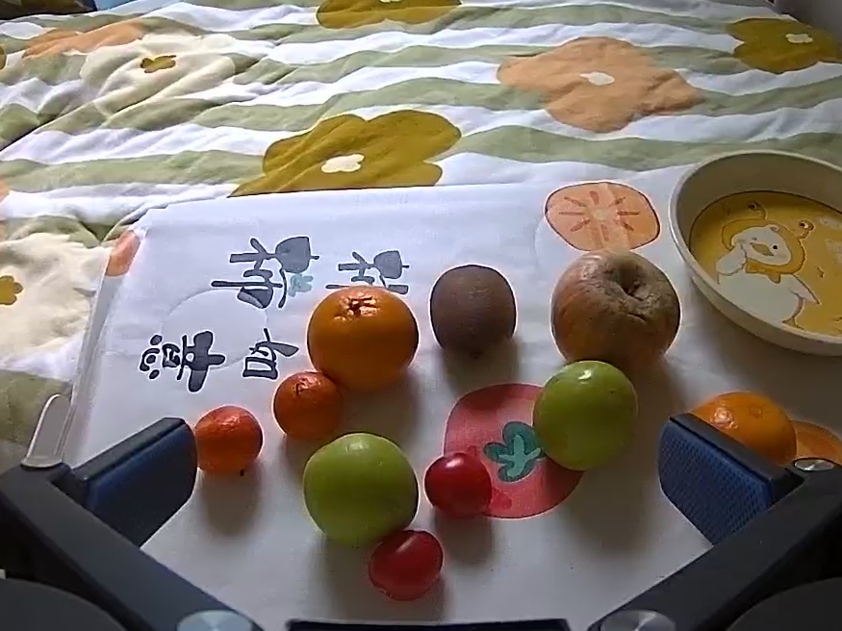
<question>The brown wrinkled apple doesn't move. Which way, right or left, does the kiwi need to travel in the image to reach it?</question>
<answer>right</answer>
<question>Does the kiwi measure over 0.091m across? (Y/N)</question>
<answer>N</answer>
